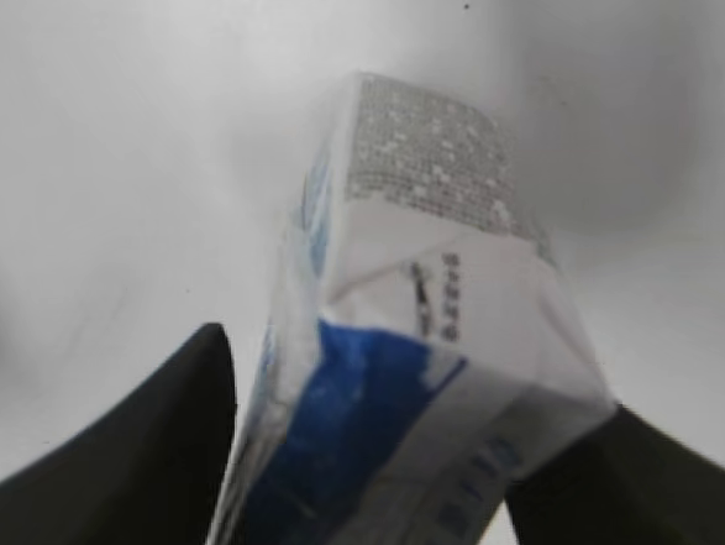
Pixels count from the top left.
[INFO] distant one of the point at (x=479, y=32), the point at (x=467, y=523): the point at (x=479, y=32)
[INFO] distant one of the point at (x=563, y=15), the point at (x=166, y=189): the point at (x=166, y=189)
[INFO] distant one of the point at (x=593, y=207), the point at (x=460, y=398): the point at (x=593, y=207)
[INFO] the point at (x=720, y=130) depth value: 0.167 meters
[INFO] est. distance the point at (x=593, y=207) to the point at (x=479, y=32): 0.062 meters
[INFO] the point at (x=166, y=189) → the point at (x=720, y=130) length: 0.159 meters
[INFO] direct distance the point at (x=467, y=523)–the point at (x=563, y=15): 0.123 meters
